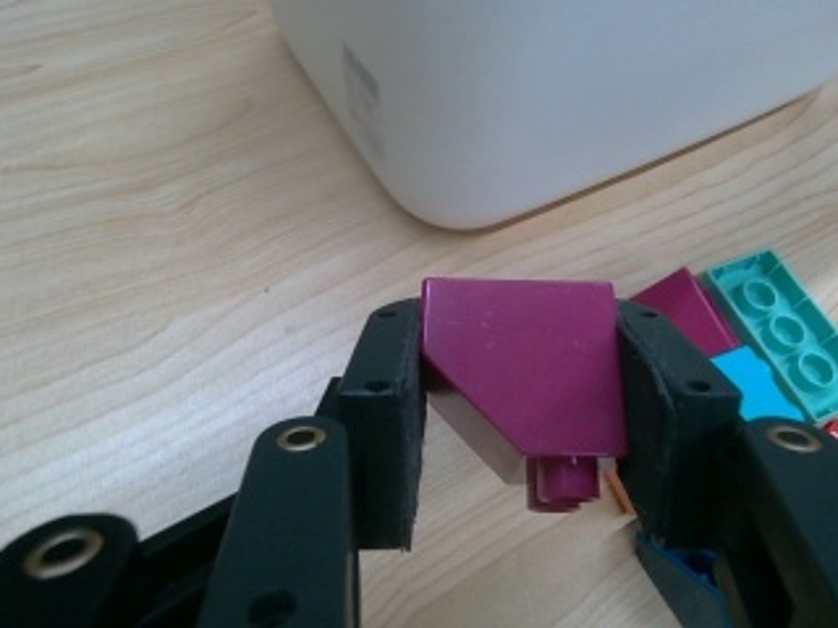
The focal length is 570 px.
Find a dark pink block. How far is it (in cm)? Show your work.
Position in the image: (676, 294)
Edges: (658, 284), (727, 352)
Apparent span = sqrt((727 - 658)**2 + (352 - 284)**2) = 97 px
Real span ~ 3.1 cm
Distance from the camera = focal length * real span / apparent span = 570 * 3.1 / 97 = 18.2 cm
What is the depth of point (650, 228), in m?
0.23
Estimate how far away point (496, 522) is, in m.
0.17
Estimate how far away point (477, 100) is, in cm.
15.8
